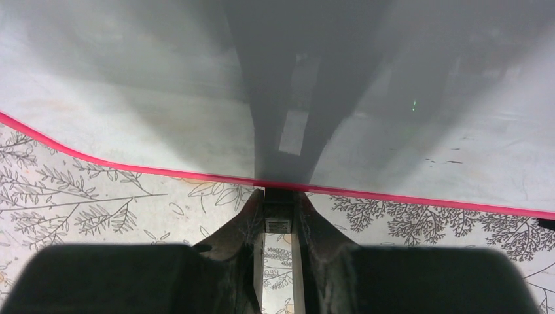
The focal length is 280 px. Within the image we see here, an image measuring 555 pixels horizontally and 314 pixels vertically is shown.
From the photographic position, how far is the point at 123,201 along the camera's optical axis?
18.0 centimetres

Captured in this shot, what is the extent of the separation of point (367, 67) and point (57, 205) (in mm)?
213

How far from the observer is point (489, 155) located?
0.092 metres

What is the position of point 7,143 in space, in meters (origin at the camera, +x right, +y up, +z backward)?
(-0.170, 0.010, -0.175)

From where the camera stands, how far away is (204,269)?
0.040m

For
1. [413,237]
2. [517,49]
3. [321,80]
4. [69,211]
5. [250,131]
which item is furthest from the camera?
[69,211]

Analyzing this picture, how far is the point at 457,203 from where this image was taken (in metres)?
0.132

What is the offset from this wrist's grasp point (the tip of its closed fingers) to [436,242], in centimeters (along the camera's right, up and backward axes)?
(9.2, -3.0, -1.4)

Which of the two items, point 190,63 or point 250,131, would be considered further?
point 250,131

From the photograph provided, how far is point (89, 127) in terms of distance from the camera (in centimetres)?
10.3

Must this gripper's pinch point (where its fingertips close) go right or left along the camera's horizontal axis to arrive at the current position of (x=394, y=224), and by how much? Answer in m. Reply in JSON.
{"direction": "right", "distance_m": 0.067}

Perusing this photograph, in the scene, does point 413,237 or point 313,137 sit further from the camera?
point 413,237

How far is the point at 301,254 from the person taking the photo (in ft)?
0.231

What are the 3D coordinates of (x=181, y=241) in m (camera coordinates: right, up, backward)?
(-0.065, -0.053, -0.186)

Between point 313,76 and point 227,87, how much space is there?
0.026 meters

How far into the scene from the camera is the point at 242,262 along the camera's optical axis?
5.9cm

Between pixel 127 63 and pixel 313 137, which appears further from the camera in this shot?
pixel 313 137

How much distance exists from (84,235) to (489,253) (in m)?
0.231

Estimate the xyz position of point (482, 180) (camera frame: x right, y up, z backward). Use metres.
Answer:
(0.078, -0.008, -0.108)

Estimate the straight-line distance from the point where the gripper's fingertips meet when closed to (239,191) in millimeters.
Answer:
29

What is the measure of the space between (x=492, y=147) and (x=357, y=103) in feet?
0.150

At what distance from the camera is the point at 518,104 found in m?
0.072

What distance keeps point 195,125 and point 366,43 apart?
0.062 m

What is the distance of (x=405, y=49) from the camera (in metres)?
0.068

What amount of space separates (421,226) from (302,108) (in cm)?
11.6

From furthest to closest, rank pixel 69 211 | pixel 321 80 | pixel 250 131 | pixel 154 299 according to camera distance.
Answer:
pixel 69 211 → pixel 250 131 → pixel 321 80 → pixel 154 299

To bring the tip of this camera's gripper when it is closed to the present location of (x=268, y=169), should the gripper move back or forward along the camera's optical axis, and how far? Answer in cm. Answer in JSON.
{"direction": "back", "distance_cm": 2.7}
